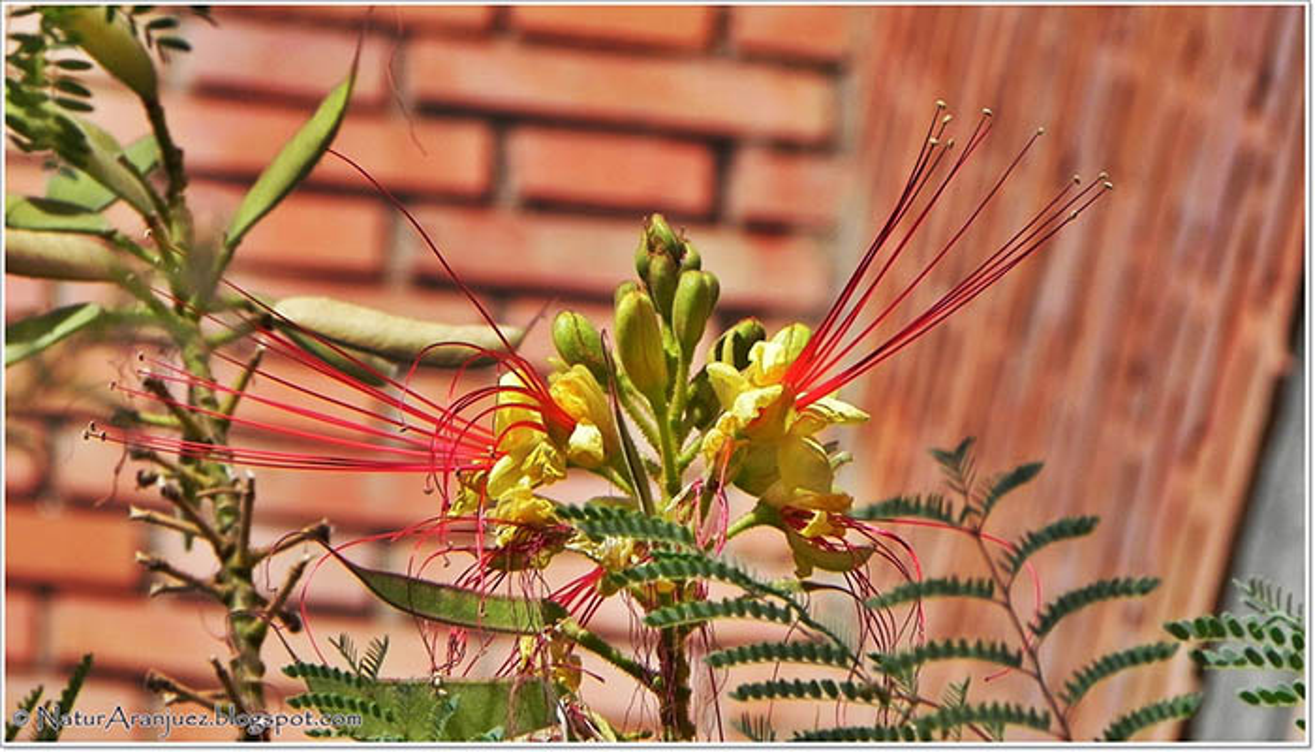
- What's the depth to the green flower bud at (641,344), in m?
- 0.649 meters
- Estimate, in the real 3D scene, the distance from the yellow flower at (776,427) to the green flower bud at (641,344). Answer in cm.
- 4.3 centimeters
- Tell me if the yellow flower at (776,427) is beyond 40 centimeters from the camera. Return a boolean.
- True
